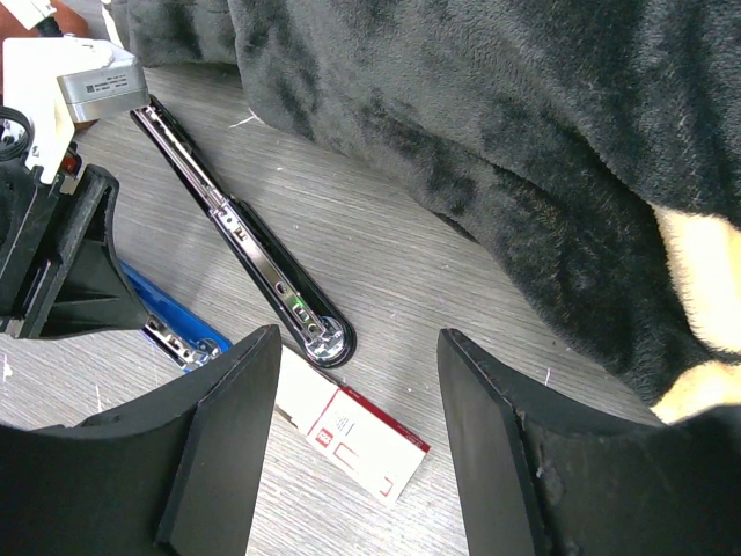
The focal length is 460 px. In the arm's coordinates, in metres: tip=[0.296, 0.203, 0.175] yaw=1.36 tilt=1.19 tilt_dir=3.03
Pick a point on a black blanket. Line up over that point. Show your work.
Black blanket: pixel (567, 130)
Going straight down, the gripper lands at: (421, 381)
Error right in the picture ~ 0.075 m
Error up in the picture ~ 0.070 m
Picture right, in the arm's axes = (cos(yaw), sin(yaw)) = (cos(1.36), sin(1.36)) = (0.209, 0.978)
Picture up, in the arm's axes = (-sin(yaw), cos(yaw)) = (-0.978, 0.209)
Move = error right * picture right + error up * picture up = 0.075 * (0.209, 0.978) + 0.070 * (-0.978, 0.209) = (-0.053, 0.088) m
Target = tip + move = (0.296, 0.203) + (-0.053, 0.088) = (0.243, 0.291) m
Length of the move = sqrt((-0.053)**2 + 0.088**2) = 0.103 m
Lined up to begin with (within 0.02 m)? 0.103 >= 0.02, so no
